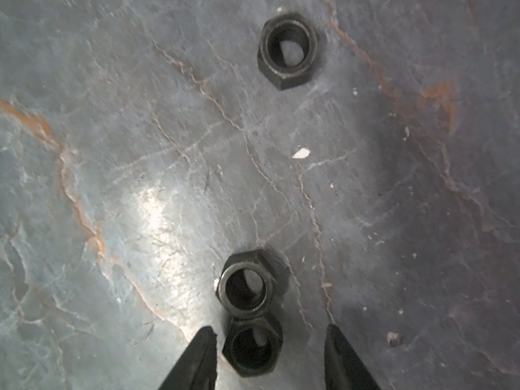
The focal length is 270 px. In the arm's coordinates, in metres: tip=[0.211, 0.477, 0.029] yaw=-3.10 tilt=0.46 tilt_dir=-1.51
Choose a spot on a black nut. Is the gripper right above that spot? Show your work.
Black nut: at (288, 27)
Spot straight below the gripper: (267, 340)
Error right in the image ≈ 0.007 m
Error up in the image ≈ 0.106 m
Image right, in the arm's axes = (cos(yaw), sin(yaw)) = (cos(-3.10), sin(-3.10)) = (-0.999, -0.042)
Image up, in the arm's axes = (-sin(yaw), cos(yaw)) = (0.042, -0.999)
Move = error right * image right + error up * image up = 0.007 * (-0.999, -0.042) + 0.106 * (0.042, -0.999) = (-0.003, -0.106) m
Goal = tip + move = (0.211, 0.477) + (-0.003, -0.106) = (0.208, 0.371) m
Length of the move = sqrt((-0.003)^2 + (-0.106)^2) = 0.106 m
Lined up (within 0.02 m)? 0.106 >= 0.02, so no
